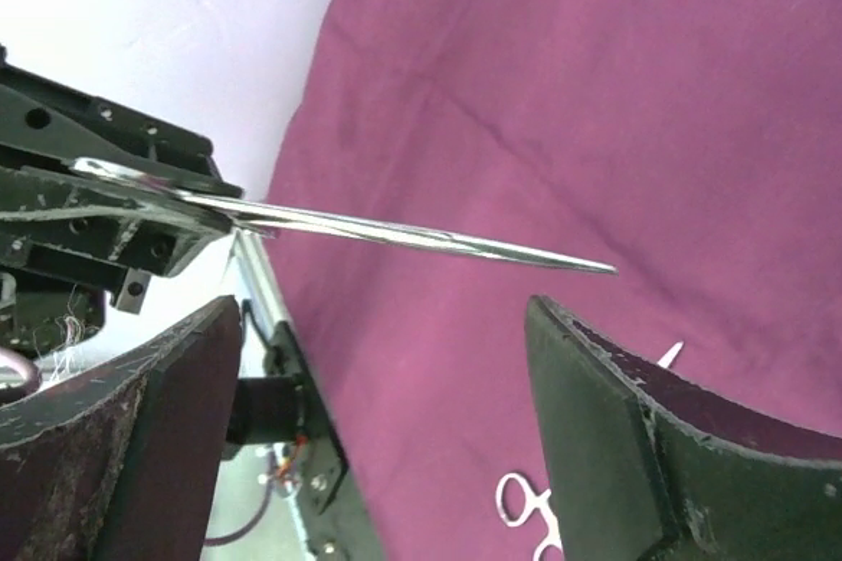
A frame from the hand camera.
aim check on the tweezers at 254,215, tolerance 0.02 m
no

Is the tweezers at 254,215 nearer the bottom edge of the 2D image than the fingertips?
No.

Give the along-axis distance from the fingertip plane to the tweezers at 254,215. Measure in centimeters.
The tweezers at 254,215: 3.8 cm.

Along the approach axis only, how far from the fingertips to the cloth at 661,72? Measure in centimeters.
That'd be 18.2 cm.

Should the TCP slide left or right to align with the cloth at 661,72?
Pretty sure it's right.

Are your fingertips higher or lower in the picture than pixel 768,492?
In the picture, the fingertips appear higher than pixel 768,492.

